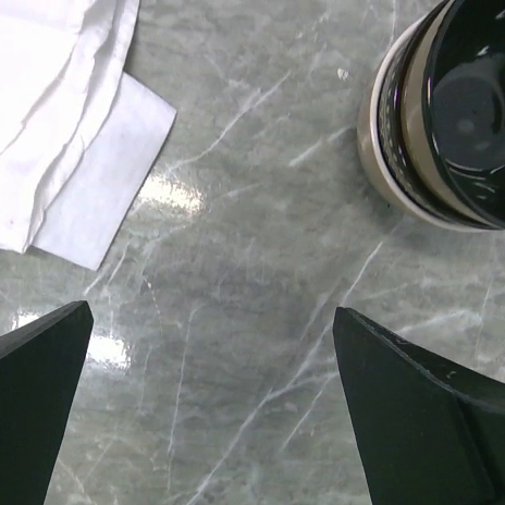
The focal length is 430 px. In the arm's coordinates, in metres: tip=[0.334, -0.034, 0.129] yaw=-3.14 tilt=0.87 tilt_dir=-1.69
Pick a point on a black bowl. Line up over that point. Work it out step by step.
Black bowl: at (475, 109)
Going straight down, the gripper lands at: (193, 288)
Error right in the image ~ 0.134 m
Error up in the image ~ 0.095 m
Image right, in the arm's axes = (cos(yaw), sin(yaw)) = (cos(-3.14), sin(-3.14)) = (-1.000, -0.002)
Image up, in the arm's axes = (-sin(yaw), cos(yaw)) = (0.002, -1.000)
Move = error right * image right + error up * image up = 0.134 * (-1.000, -0.002) + 0.095 * (0.002, -1.000) = (-0.134, -0.095) m
Goal = tip + move = (0.334, -0.034) + (-0.134, -0.095) = (0.200, -0.129) m
Length of the move = sqrt((-0.134)**2 + (-0.095)**2) = 0.164 m
Lined up before the move (within 0.02 m)? 0.164 >= 0.02, so no
